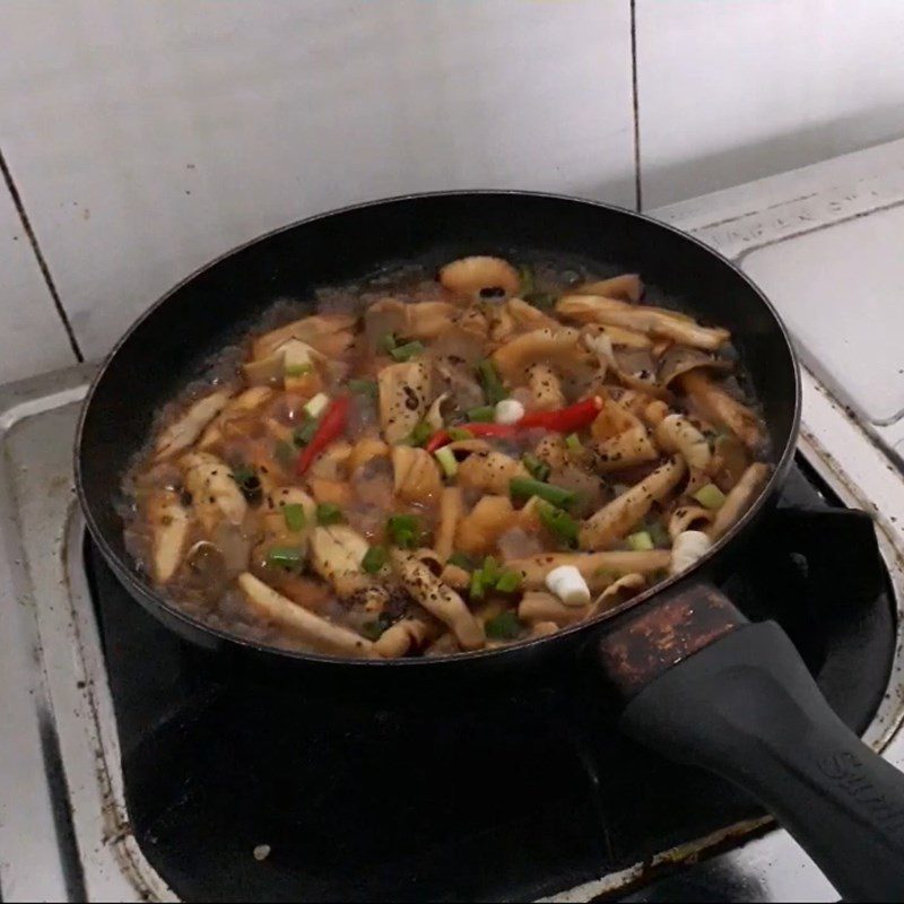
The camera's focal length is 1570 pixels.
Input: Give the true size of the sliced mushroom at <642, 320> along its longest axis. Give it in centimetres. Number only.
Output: 6.8
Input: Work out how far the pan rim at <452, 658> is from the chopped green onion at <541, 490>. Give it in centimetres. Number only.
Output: 10.6
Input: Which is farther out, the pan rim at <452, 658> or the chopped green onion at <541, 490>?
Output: chopped green onion
